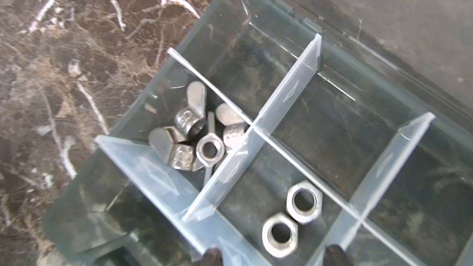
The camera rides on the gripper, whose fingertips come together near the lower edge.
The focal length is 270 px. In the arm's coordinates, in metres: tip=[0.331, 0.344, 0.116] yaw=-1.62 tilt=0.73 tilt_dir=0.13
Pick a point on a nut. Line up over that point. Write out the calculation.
Nut: pixel (280, 229)
Spot straight below the gripper: (291, 221)
Offset right in the picture ≈ -0.008 m
Offset up in the picture ≈ -0.006 m
Picture right, in the arm's axes = (cos(yaw), sin(yaw)) = (cos(-1.62), sin(-1.62)) = (-0.049, -0.999)
Picture up, in the arm's axes = (-sin(yaw), cos(yaw)) = (0.999, -0.049)
Move = offset right × picture right + offset up × picture up = -0.008 × (-0.049, -0.999) + (-0.006) × (0.999, -0.049) = (-0.006, 0.008) m
Target = tip + move = (0.331, 0.344) + (-0.006, 0.008) = (0.325, 0.352) m
Distance to move = √((-0.006)² + 0.008²) = 0.010 m
Lined up already (within 0.02 m)? 0.010 < 0.02, so yes
